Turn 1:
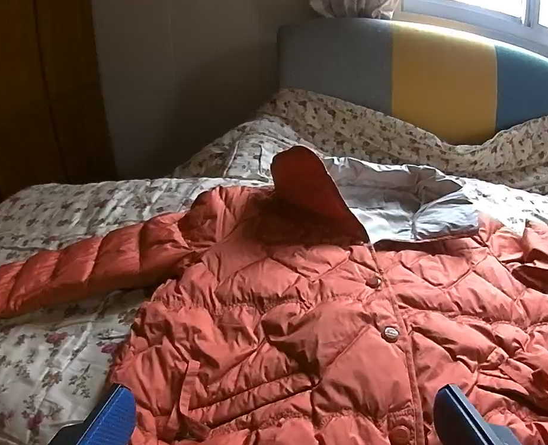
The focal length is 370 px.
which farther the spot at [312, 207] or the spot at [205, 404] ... spot at [312, 207]
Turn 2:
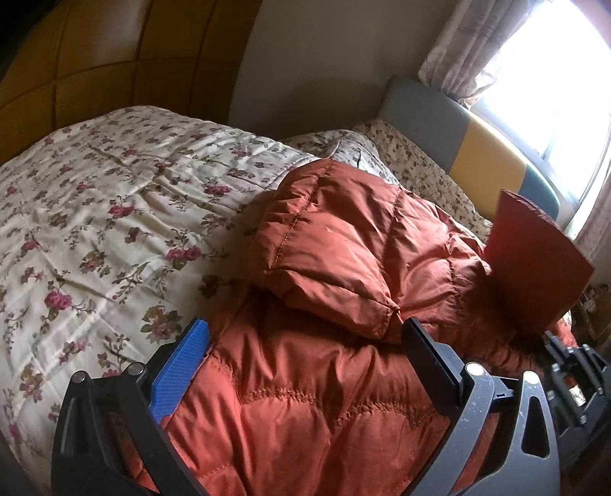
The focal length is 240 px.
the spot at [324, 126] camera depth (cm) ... 124
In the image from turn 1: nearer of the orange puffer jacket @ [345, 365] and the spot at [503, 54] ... orange puffer jacket @ [345, 365]
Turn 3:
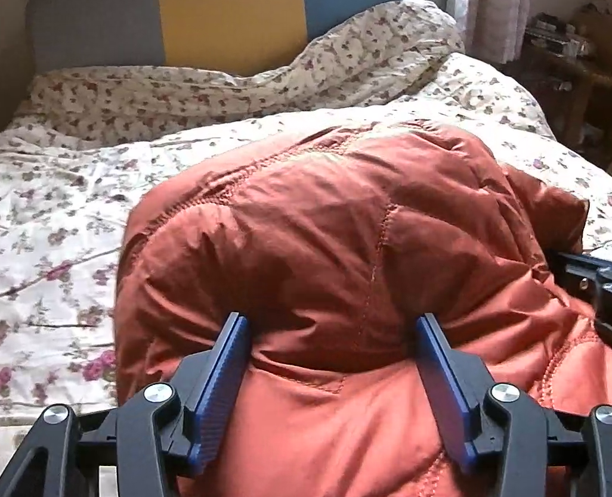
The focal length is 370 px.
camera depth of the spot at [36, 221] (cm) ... 35
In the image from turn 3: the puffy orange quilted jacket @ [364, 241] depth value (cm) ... 12
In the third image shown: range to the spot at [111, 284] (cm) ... 29
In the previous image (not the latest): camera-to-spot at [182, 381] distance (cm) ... 7
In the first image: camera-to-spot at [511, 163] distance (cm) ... 108
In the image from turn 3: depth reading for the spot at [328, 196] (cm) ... 13
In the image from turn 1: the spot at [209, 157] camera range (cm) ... 100
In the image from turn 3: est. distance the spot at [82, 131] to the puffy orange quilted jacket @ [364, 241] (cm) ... 90
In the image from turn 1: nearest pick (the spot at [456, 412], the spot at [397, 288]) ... spot at [456, 412]
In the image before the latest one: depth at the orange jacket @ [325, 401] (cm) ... 10
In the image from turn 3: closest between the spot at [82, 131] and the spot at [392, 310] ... spot at [392, 310]
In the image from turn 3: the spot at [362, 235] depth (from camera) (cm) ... 12
